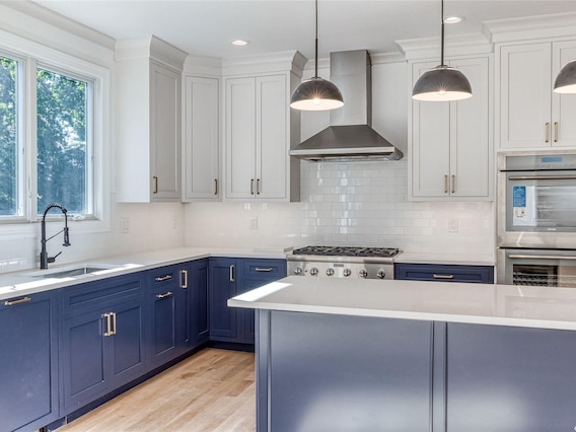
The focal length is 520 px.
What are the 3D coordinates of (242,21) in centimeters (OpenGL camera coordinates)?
(-33, 141, -376)

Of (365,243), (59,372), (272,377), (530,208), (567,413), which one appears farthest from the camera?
(365,243)

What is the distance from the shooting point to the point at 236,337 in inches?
177

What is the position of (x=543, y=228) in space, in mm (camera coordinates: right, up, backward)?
(1837, -91, -3734)

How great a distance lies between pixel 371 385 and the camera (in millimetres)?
2255

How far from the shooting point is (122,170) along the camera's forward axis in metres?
4.29

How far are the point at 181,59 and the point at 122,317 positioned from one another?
2.36 meters

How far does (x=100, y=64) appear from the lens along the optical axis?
4096 mm

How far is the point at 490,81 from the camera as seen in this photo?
407 cm

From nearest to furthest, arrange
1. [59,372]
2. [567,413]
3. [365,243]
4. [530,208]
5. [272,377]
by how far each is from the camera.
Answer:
[567,413] < [272,377] < [59,372] < [530,208] < [365,243]

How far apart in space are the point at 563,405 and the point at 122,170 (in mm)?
3515

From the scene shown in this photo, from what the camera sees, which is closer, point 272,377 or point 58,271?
point 272,377

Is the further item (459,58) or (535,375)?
(459,58)

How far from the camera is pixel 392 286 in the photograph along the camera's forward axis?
107 inches

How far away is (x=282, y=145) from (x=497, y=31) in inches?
76.6

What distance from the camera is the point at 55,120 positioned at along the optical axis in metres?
3.77

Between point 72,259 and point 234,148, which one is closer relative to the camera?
point 72,259

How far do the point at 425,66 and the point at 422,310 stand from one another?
272 centimetres

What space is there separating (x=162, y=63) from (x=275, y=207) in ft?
5.45

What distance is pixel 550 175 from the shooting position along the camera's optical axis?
3.71 m

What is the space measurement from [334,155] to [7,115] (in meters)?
2.44

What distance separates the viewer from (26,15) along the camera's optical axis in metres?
3.41

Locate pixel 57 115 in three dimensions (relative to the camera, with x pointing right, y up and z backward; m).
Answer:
(-1.69, 0.74, -3.79)
